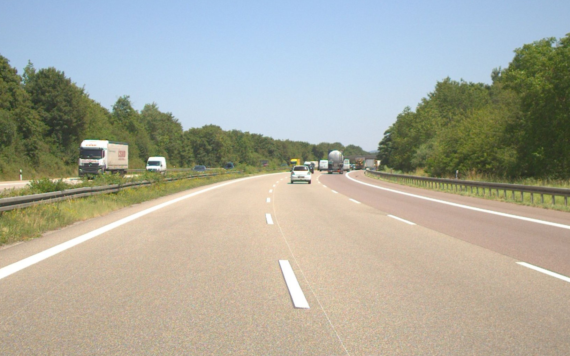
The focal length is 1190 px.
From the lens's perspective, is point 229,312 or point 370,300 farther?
point 370,300

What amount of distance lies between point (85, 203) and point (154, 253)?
1371 cm

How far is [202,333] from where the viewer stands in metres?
10.9

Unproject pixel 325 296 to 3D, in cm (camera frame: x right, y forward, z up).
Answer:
(47, 1405, -139)

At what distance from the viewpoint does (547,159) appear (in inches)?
3047

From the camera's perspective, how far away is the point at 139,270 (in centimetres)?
1722

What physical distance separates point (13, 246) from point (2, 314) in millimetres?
10073

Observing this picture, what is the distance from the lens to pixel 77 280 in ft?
51.3

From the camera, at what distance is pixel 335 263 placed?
62.7 feet

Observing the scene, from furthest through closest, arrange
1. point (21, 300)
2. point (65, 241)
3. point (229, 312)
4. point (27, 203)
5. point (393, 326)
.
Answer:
point (27, 203) > point (65, 241) > point (21, 300) > point (229, 312) > point (393, 326)

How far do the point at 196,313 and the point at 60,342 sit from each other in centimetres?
233

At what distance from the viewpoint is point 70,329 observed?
11.1 meters

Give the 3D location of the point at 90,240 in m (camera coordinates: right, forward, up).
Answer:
(-3.85, 23.65, -1.24)

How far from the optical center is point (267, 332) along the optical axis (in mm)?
11026

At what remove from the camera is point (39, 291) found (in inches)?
564

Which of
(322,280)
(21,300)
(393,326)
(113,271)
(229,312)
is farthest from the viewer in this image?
(113,271)

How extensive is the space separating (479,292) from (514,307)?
168cm

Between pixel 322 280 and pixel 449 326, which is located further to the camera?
pixel 322 280

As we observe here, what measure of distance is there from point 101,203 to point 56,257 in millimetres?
18993

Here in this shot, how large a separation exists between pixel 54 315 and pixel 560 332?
5.00 m

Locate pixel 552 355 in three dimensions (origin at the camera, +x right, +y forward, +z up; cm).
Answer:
(224, 1002, -148)

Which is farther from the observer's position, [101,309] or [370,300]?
[370,300]

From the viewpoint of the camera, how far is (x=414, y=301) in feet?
45.5
